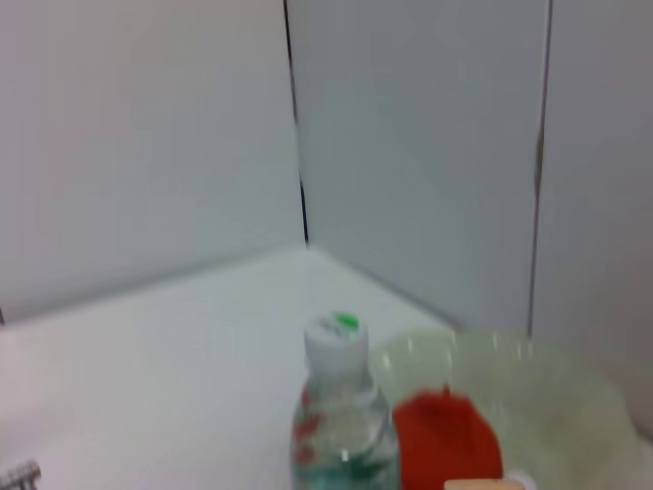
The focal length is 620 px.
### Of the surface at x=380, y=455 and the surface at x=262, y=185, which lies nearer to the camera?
surface at x=380, y=455

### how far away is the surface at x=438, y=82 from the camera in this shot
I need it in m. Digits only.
0.586

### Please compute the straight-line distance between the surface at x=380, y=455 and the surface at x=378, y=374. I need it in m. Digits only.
0.199

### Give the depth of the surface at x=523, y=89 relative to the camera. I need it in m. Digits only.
0.502

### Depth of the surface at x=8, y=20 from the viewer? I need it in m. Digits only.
0.645

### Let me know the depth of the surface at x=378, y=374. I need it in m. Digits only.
0.515

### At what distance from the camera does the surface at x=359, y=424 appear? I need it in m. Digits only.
0.313

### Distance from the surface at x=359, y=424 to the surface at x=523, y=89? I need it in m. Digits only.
0.320

